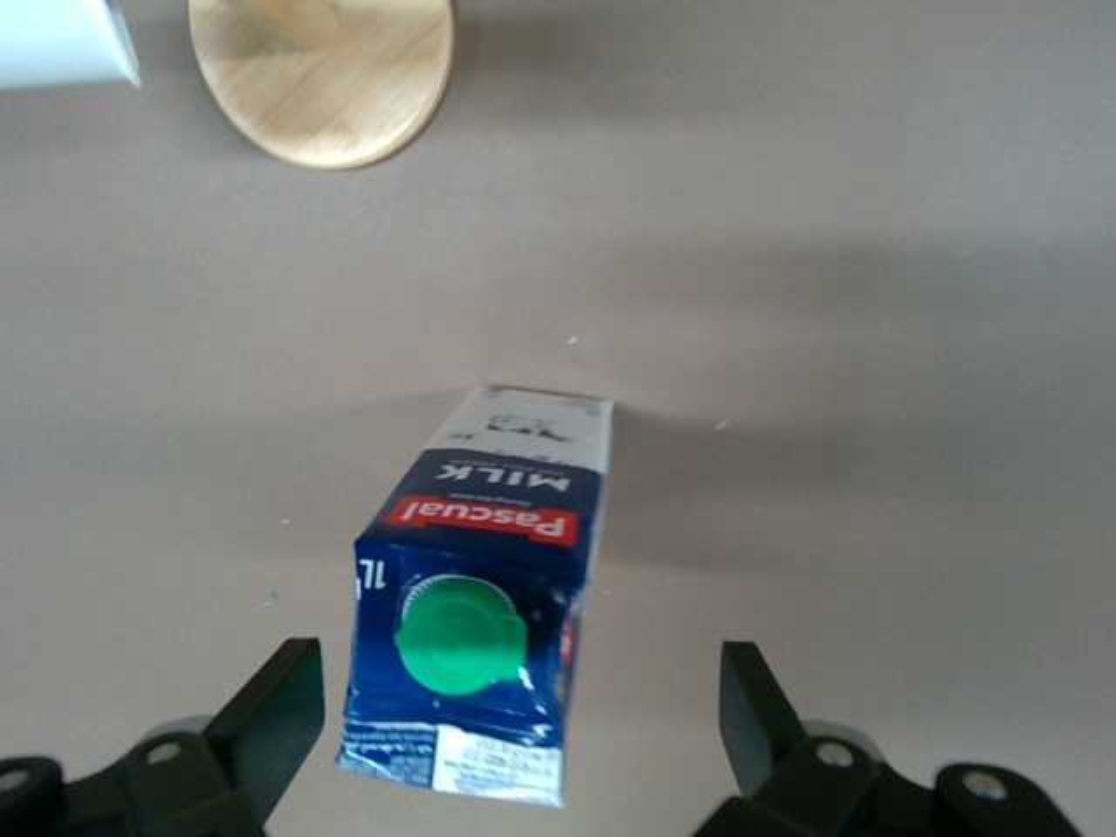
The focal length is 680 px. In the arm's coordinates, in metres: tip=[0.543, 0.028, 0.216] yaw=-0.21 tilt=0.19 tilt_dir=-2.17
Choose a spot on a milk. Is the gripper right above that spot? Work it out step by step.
Milk: pixel (475, 602)
Going straight down, the gripper lands at: (531, 630)
Offset right in the image ~ -0.015 m
Offset up in the image ~ 0.009 m
Image right, in the arm's axes = (cos(yaw), sin(yaw)) = (cos(-0.21), sin(-0.21)) = (0.978, -0.208)
Image up, in the arm's axes = (-sin(yaw), cos(yaw)) = (0.208, 0.978)
Move = offset right * image right + offset up * image up = -0.015 * (0.978, -0.208) + 0.009 * (0.208, 0.978) = (-0.013, 0.012) m
New position = tip + move = (0.543, 0.028) + (-0.013, 0.012) = (0.530, 0.040) m
Distance to move = sqrt((-0.013)**2 + 0.012**2) = 0.018 m
Lined up (within 0.02 m)? 0.018 < 0.02, so yes
